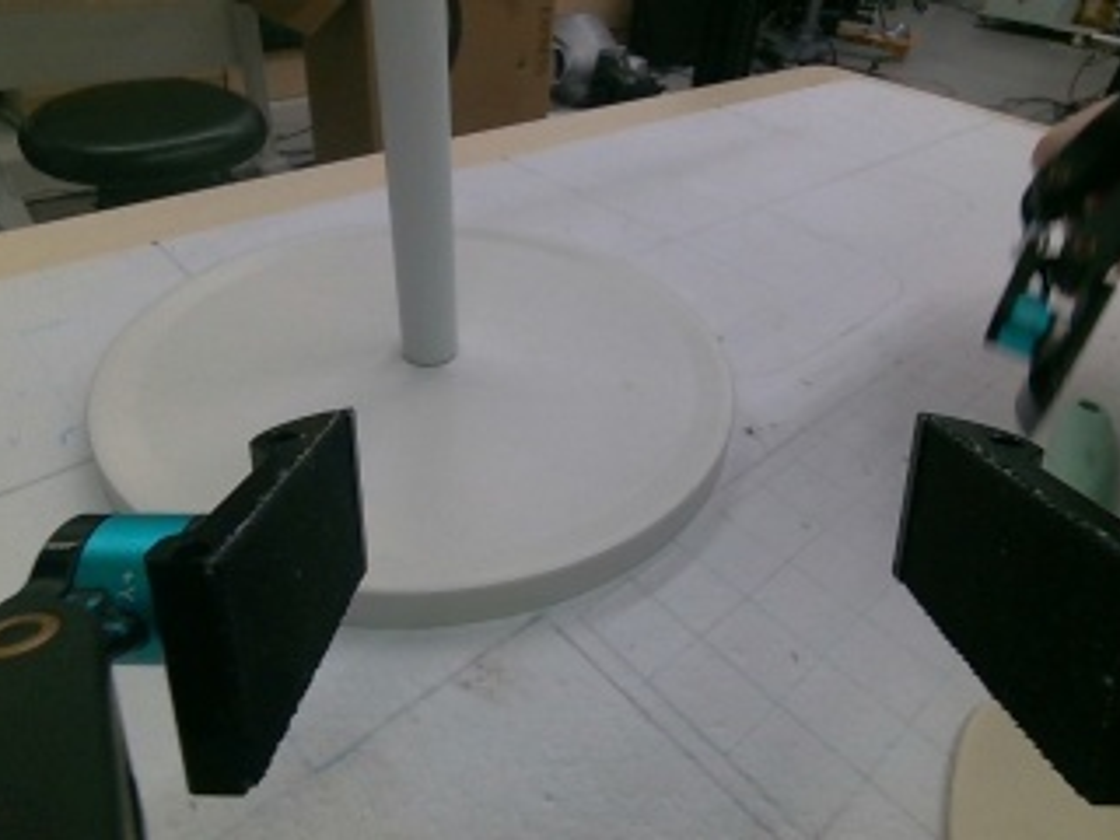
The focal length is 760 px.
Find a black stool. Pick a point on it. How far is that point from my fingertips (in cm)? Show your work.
Where the fingertips would meet: pixel (626, 463), depth ≈ 11.2 cm
Black stool: pixel (145, 138), depth ≈ 100.5 cm
Ahead = object depth − fingertip depth = 100.5 − 11.2 = 89.3 cm
Right of the fingertips ≈ -55.6 cm
Down from the fingertips ≈ -38.1 cm
Straight-line distance = √(ahead² + right² + down²) = √(89.3² + (-55.6)² + (-38.1)²) = 111.9 cm
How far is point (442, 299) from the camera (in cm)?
24.2
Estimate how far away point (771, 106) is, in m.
0.644
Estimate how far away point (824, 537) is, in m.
0.219
